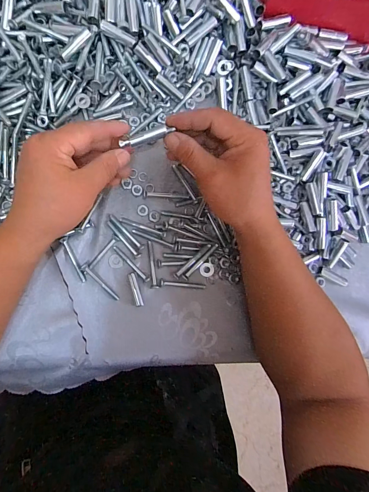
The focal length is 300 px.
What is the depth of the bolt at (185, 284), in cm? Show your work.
Edges: (159, 282), (205, 287)
True size ≈ 5.5 cm
Size in the image = √((205 - 159)² + (287 - 282)²) = 46 px
Distance = focal length × true size / size in the image = 300 × 5.5 / 46 = 35.9 cm
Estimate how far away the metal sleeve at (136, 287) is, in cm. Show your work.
Edges: (131, 272), (140, 306)
True size ≈ 4.0 cm
Size in the image = √((140 - 131)² + (306 - 272)²) = 35 px
Distance = focal length × true size / size in the image = 300 × 4.0 / 35 = 34.3 cm
